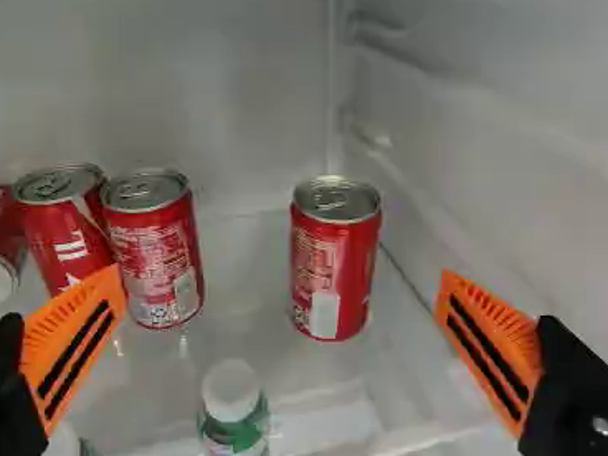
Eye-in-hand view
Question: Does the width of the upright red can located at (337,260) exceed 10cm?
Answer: no

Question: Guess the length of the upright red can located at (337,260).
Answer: 11.1cm

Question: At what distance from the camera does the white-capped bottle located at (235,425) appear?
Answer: 27.4cm

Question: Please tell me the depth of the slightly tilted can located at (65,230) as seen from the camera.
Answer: 25.1cm

